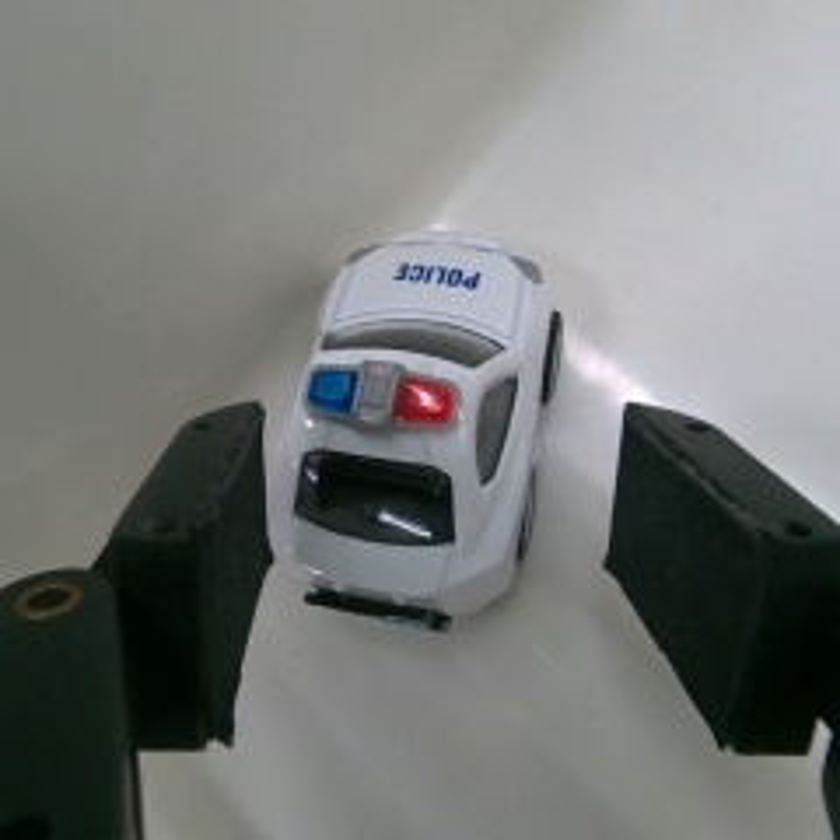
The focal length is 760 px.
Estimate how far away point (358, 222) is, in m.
0.141
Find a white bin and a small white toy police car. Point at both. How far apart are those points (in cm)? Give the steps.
White bin: at (8, 218), depth ~ 9.2 cm
Small white toy police car: at (407, 449), depth ~ 11.6 cm
Difference in the image plane ~ 5.7 cm
Depth difference = 11.6 - 9.2 = 2.4 cm
Total distance = sqrt(difference in the image plane**2 + depth difference**2) = sqrt(5.7**2 + 2.4**2) = 6.2 cm
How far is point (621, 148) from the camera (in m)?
0.144
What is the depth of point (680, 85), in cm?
14.4
